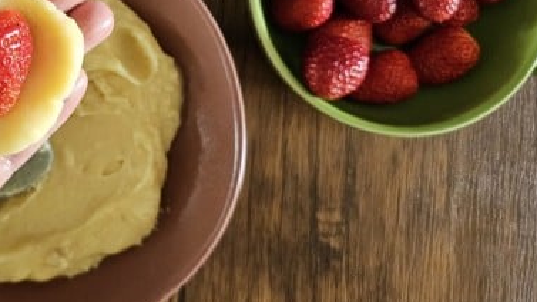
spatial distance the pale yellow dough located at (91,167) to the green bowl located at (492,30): 20cm
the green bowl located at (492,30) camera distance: 67cm
